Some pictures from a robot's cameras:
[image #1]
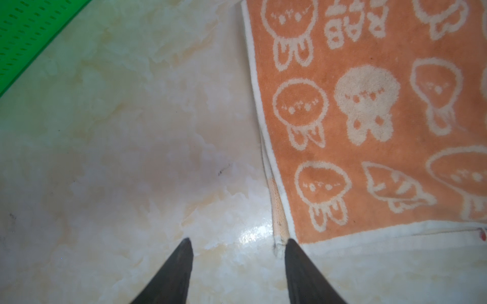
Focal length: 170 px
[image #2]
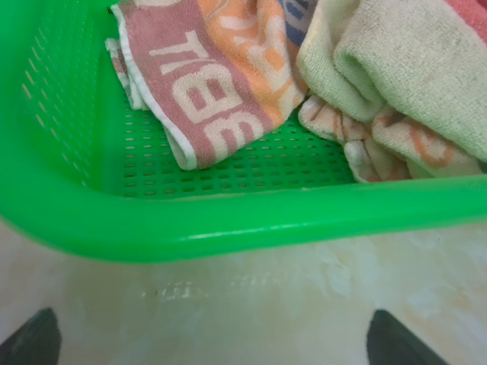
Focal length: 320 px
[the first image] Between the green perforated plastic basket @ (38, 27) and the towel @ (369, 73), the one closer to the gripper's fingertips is the towel.
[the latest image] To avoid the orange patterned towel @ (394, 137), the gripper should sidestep left.
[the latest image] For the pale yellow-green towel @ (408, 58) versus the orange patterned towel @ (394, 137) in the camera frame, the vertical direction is up.
